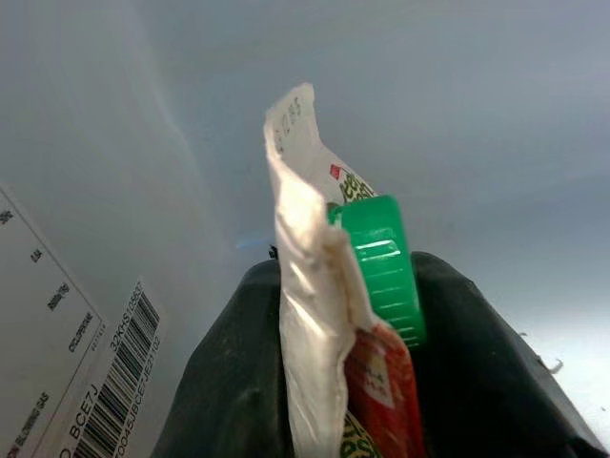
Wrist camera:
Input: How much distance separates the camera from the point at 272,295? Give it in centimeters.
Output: It's roughly 6.9 centimeters from the lens.
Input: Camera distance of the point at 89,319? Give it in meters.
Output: 0.086 meters from the camera.
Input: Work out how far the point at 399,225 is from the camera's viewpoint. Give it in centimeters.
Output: I'd estimate 6.7 centimeters.
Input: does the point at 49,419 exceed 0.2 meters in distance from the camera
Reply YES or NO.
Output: NO
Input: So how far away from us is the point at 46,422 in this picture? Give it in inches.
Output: The camera is 2.8 inches from the point at 46,422.
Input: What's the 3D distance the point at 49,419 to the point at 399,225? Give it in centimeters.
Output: Somewhere around 7.4 centimeters.
